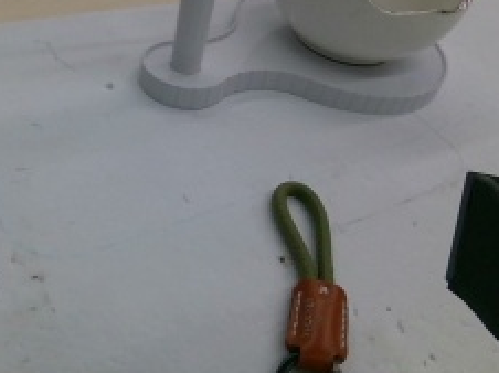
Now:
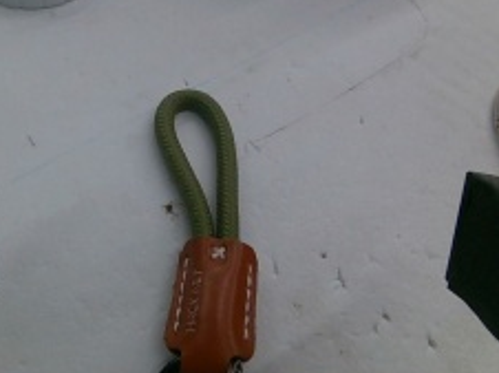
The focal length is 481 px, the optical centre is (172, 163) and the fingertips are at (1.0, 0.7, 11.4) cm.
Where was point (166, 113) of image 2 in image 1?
[281, 195]
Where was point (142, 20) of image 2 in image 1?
[258, 129]
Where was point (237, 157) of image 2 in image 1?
[330, 232]
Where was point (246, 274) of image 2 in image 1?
[341, 307]
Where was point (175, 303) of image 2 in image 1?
[292, 319]
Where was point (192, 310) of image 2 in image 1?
[306, 322]
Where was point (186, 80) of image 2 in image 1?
[291, 175]
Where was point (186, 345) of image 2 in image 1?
[303, 343]
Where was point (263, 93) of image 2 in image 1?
[346, 193]
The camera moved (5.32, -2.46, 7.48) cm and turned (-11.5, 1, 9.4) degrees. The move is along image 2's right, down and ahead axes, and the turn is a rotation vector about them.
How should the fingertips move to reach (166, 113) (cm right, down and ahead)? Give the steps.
In image 1: (281, 195)
Lens distortion: small
With the camera's turn undone = (281, 195) rotated by (11.5, -1, -9.4) degrees = (269, 81)
Parallax in x = 269 - 166 = 103 px
Pixels from centre = 269 - 172 = 97 px
Depth = (focal length * move right - pixels from centre * move ahead) / parallax = (481 * 5.32 - 97 * 7.48) / 103 = (2558.92 - 725.56) / 103 = 1833.36 / 103 = 17.8 cm
Right of the camera = (x - centre x) * depth / focal length = (166 - 172) * 17.8 / 481 = -0.2 cm
Down from the camera = (y - centre y) * depth / focal length = (113 - 163) * 17.8 / 481 = -1.9 cm
From the fingertips = (right, down, depth) - fingertips = (-0.2, -1.9, 17.8) - (1.0, 0.7, 11.4) = (-1.2, -2.6, 6.4) cm
Between the fingers? no
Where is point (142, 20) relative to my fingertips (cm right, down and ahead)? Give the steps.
In image 1: (258, 129)
Lens distortion: small
With the camera's turn undone = (258, 129) rotated by (11.5, -1, -9.4) degrees = (237, 16)
Parallax in x = 237 - 142 = 95 px
Pixels from centre = 237 - 172 = 65 px
Depth = (focal length * move right - pixels from centre * move ahead) / parallax = (481 * 5.32 - 65 * 7.48) / 95 = (2558.92 - 486.2) / 95 = 2072.72 / 95 = 21.8 cm
Right of the camera = (x - centre x) * depth / focal length = (142 - 172) * 21.8 / 481 = -1.4 cm
Down from the camera = (y - centre y) * depth / focal length = (20 - 163) * 21.8 / 481 = -6.5 cm
From the fingertips = (right, down, depth) - fingertips = (-1.4, -6.5, 21.8) - (1.0, 0.7, 11.4) = (-2.4, -7.2, 10.4) cm
Between the fingers? no
